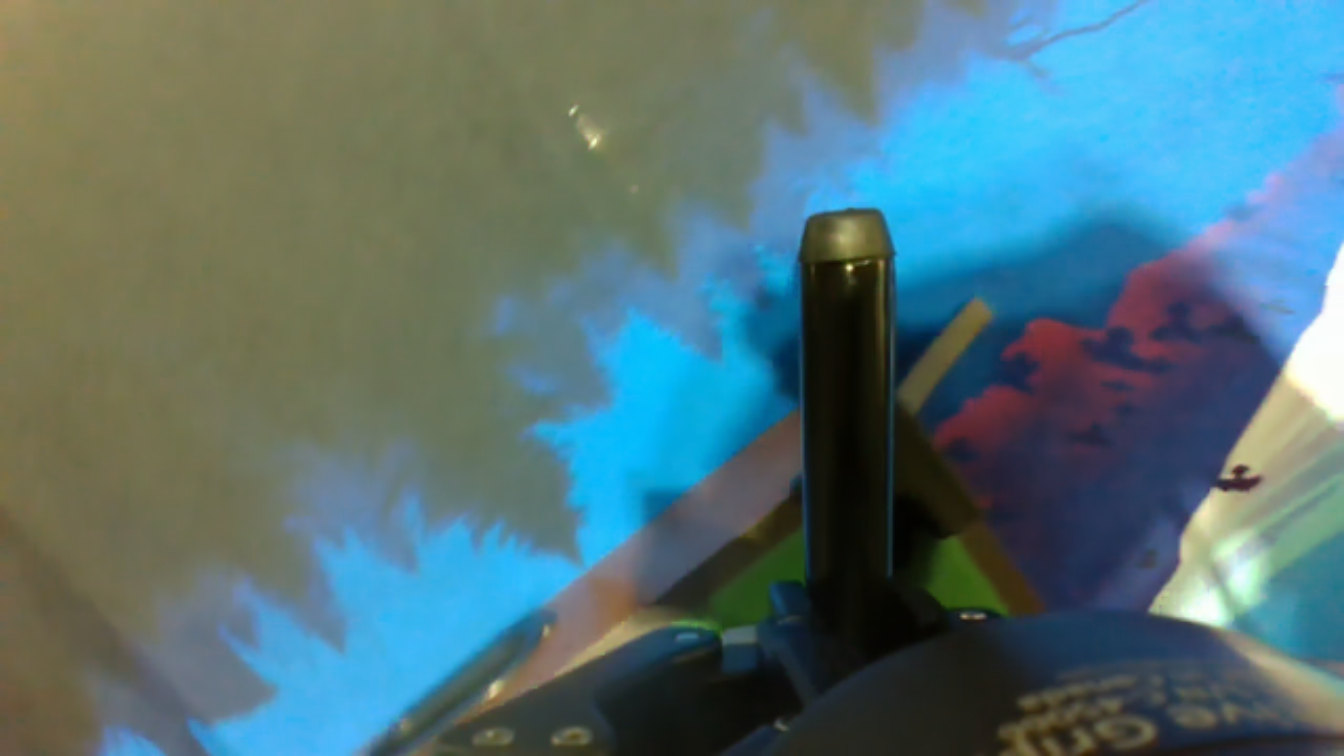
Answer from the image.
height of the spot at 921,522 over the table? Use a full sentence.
Relative to the table, the height of the spot at 921,522 is 7.2 centimeters.

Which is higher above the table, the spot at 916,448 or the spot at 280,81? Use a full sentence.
Of the spot at 916,448 and the spot at 280,81, the spot at 916,448 is higher.

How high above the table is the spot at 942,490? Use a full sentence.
Relative to the table, the height of the spot at 942,490 is 7.4 centimeters.

